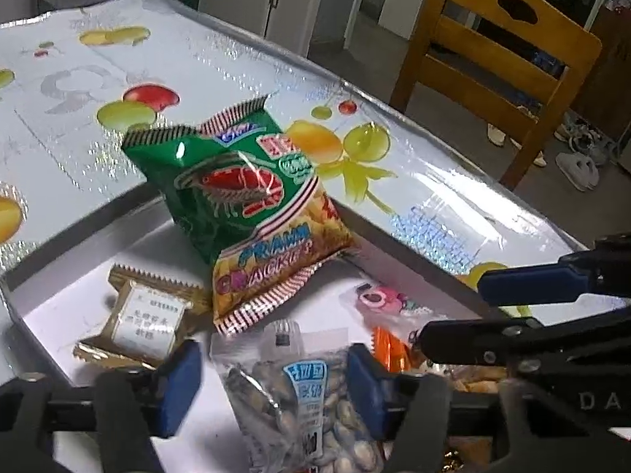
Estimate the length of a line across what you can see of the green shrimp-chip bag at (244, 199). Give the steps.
True size ~ 8.5 cm
Endpoints: (184, 231), (311, 165)
Apparent size = sqrt((311 - 184)**2 + (231 - 165)**2) = 143 px
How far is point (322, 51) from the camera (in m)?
2.500
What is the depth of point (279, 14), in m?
2.353
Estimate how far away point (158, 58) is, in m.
0.480
